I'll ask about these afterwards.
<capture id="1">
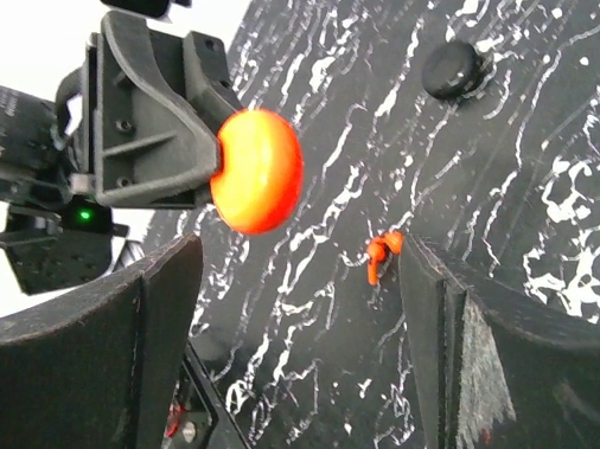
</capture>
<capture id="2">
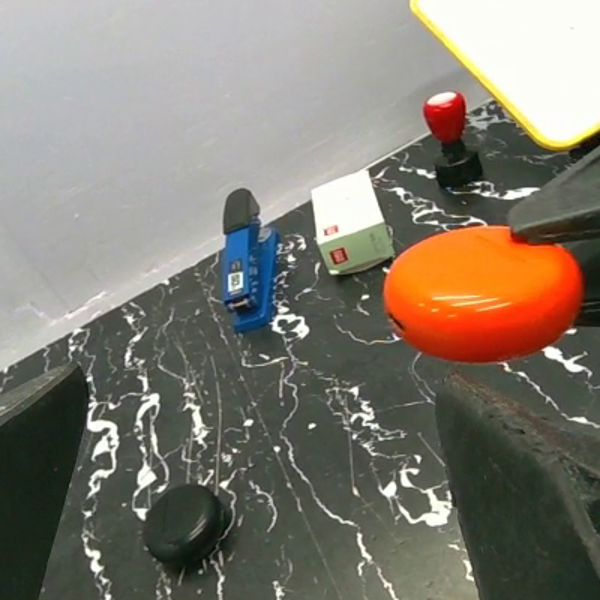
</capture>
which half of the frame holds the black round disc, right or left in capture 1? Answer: right
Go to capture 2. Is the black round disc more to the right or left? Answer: left
